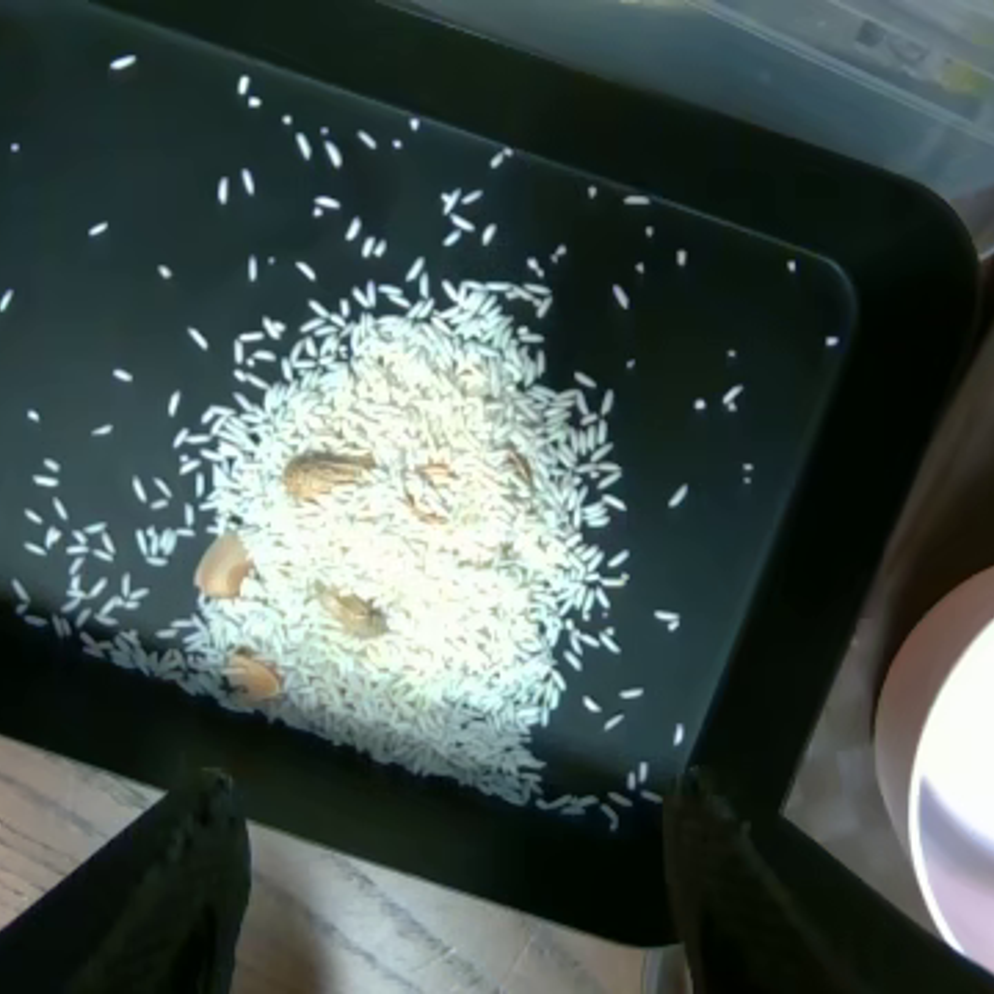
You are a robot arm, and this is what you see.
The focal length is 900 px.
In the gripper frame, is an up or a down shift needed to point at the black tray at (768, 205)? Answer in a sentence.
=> For pointing at the black tray at (768, 205), the required vertical shift in the end effector's frame is up.
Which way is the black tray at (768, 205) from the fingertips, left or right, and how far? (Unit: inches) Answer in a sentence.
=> Seen from the wrist camera, the black tray at (768, 205) is offset from the fingertips by 3.1 inches to the right.
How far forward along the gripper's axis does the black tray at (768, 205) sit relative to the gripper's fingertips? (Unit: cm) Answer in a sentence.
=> To be level with the black tray at (768, 205), the gripper must still advance 15.9 centimeters.
